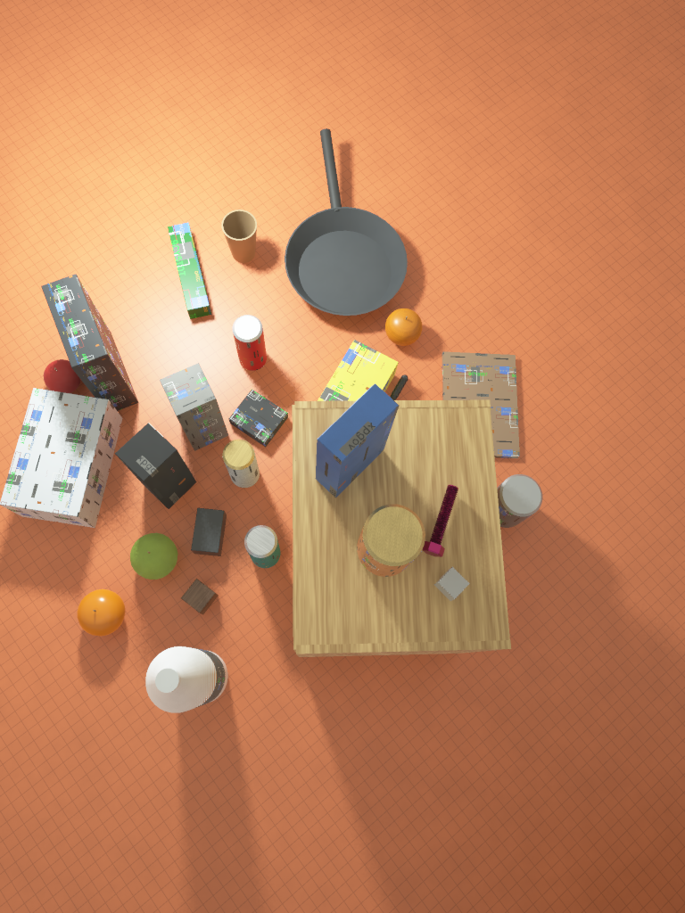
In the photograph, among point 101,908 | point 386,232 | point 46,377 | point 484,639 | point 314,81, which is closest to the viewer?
point 484,639

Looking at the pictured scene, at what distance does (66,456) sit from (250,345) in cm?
36.4

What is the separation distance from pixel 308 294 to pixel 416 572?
0.695 m

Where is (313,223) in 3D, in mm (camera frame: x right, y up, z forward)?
(-58, 466, 1436)

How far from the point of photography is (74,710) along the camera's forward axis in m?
1.194

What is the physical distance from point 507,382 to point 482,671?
1.763 feet

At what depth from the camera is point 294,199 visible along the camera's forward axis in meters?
1.488

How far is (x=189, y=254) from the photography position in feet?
4.592

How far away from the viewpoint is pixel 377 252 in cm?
145.7

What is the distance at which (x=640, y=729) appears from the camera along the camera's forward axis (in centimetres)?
122.6

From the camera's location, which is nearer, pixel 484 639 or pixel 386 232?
pixel 484 639

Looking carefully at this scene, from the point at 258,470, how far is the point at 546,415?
0.559 meters

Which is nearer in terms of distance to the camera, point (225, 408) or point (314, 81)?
point (225, 408)

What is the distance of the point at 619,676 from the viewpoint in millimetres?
1249

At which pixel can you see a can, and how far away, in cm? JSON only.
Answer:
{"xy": [241, 463], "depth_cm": 118.7}

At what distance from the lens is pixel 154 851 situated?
3.743 ft

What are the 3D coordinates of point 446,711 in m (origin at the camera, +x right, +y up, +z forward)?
(0.176, -0.432, 1.220)

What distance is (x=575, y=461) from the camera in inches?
53.37
